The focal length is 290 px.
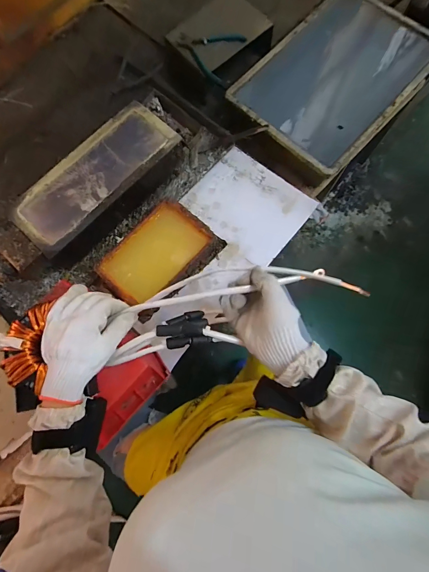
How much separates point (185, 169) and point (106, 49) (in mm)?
435

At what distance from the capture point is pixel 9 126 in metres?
0.70

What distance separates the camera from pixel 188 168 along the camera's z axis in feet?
2.15

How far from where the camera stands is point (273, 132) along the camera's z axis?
1.997ft

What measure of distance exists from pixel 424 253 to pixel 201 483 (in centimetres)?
184.9

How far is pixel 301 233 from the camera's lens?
59.91 inches

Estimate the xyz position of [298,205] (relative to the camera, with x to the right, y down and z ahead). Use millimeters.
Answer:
(180, -172, 626)

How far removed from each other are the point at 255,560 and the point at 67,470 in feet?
0.80

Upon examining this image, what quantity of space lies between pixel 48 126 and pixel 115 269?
449 millimetres

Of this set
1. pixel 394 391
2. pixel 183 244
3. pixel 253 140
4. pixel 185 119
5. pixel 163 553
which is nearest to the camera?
pixel 163 553

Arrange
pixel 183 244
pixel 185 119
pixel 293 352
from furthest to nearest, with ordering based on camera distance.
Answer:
1. pixel 185 119
2. pixel 183 244
3. pixel 293 352

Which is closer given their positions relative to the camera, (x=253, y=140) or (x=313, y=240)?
(x=253, y=140)

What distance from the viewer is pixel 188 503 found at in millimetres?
216

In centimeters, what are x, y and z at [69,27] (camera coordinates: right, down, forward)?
(-38.4, -68.5, 77.8)

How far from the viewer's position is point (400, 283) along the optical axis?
1720 mm

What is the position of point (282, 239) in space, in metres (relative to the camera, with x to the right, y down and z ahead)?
(0.141, -0.096, 0.610)

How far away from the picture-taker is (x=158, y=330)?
0.40 metres

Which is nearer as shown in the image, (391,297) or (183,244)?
(183,244)

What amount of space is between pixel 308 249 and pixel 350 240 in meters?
0.21

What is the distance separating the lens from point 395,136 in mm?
1524

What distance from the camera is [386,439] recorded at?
12.95 inches

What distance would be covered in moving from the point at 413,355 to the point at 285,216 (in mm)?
1270

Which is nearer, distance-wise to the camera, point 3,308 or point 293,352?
point 293,352
